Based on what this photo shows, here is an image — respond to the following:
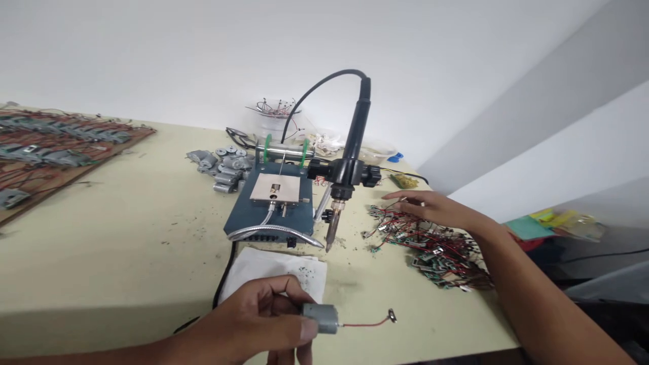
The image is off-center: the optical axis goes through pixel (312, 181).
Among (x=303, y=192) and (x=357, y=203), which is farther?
(x=357, y=203)

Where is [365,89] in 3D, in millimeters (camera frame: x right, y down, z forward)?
(48, -111, 151)

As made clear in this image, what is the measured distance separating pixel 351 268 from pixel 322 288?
0.193 ft

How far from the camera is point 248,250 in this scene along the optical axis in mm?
244

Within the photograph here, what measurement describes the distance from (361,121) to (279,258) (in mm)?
251

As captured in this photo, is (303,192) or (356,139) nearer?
(356,139)

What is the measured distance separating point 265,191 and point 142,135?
444 millimetres

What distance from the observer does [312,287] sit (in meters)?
0.218

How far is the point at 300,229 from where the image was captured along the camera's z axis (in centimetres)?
22.4

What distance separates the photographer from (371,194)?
0.403 meters

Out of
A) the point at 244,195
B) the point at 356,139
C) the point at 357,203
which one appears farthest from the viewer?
the point at 357,203

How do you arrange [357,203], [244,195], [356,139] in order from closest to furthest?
[356,139] < [244,195] < [357,203]

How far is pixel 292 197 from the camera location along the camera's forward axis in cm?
23.0

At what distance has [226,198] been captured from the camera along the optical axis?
1.032 ft

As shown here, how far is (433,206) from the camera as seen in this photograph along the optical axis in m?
0.286

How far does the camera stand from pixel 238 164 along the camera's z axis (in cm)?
32.5

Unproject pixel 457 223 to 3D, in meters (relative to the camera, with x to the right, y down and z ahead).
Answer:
(0.228, 0.090, 0.262)

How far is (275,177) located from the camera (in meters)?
0.255

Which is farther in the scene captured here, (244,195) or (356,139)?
(244,195)

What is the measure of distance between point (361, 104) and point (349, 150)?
55 millimetres

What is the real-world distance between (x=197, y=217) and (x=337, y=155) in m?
0.398

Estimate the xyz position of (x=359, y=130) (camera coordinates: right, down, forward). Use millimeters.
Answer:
(42, -62, 151)

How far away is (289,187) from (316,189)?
0.463 ft
